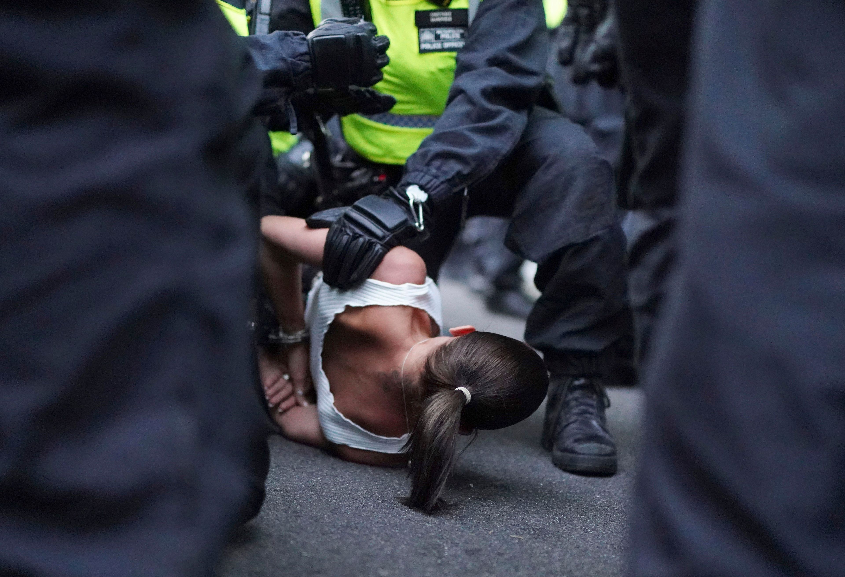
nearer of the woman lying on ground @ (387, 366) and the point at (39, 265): point at (39, 265)
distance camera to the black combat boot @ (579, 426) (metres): 2.25
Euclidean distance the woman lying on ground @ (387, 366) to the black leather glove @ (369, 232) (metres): 0.23
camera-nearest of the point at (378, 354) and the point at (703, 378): point at (703, 378)
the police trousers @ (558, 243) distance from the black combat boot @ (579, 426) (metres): 0.34
